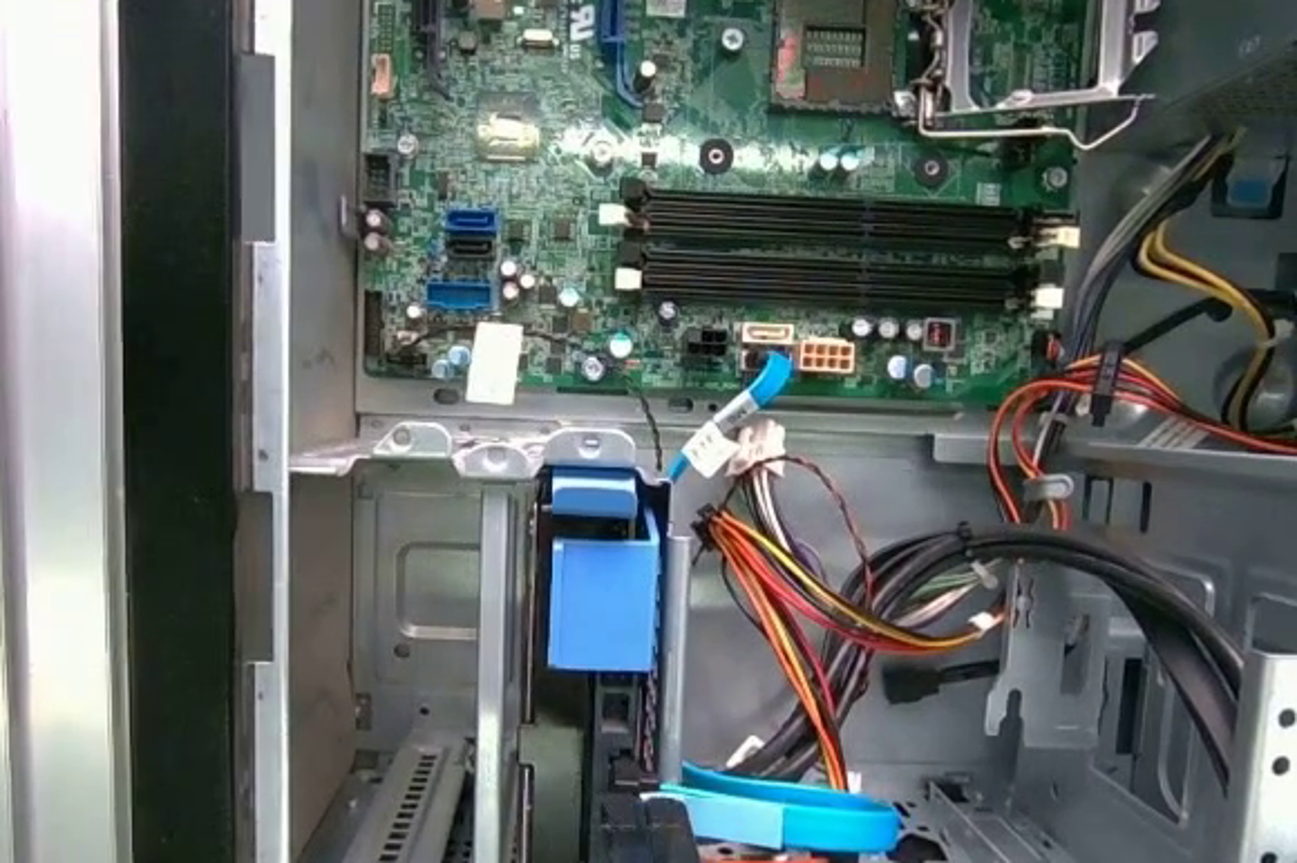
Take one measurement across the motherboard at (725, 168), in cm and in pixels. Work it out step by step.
Actual size: about 24.5 cm
Endpoints: (363, 156), (1071, 181)
Size in the image = sqrt((1071 - 363)^2 + (181 - 156)^2) = 708 px
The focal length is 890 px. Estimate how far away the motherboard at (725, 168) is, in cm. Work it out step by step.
Distance = focal length * actual size / size in the image = 890 * 24.5 / 708 = 30.8 cm
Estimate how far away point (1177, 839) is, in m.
0.25
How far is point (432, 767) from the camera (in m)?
0.30
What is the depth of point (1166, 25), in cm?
27.4
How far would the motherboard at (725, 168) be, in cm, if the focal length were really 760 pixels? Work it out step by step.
Distance = focal length * actual size / size in the image = 760 * 24.5 / 708 = 26.3 cm
